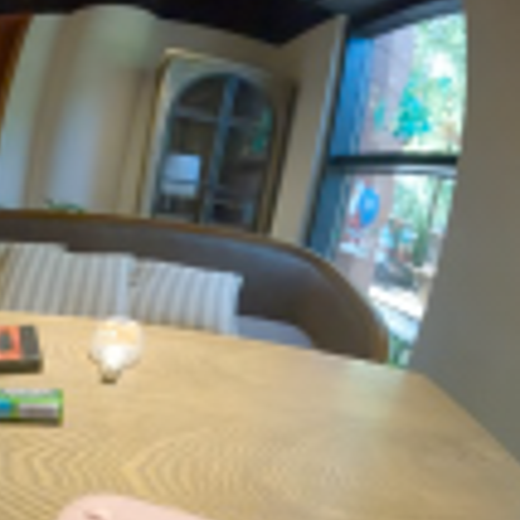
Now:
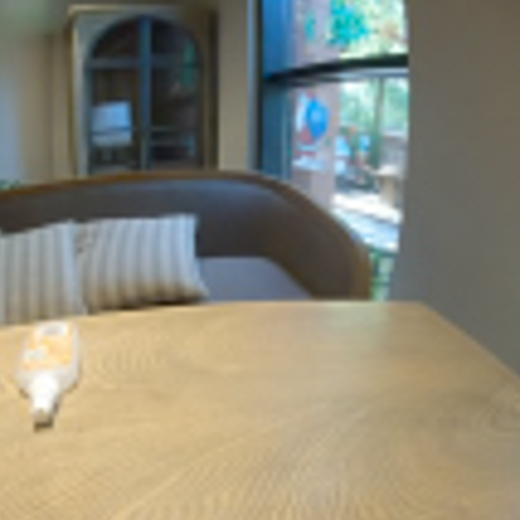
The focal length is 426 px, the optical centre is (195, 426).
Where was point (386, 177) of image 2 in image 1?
[426, 276]
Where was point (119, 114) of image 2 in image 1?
[189, 166]
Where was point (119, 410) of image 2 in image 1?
[167, 385]
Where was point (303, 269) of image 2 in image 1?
[327, 341]
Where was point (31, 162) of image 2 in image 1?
[100, 193]
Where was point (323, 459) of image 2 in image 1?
[317, 444]
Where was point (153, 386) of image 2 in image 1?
[195, 377]
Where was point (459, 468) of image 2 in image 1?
[423, 475]
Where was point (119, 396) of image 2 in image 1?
[168, 377]
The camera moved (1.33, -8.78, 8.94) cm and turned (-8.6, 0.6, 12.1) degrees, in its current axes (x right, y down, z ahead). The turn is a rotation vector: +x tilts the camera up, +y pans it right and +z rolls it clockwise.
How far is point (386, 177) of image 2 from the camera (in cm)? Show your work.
Same point in image 1: (426, 276)
Lens distortion: too large to triangulate
Depth by eye ≈ 120.8 cm
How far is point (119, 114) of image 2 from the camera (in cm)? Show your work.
Same point in image 1: (189, 166)
Lens distortion: too large to triangulate
Depth by eye ≈ 180.9 cm
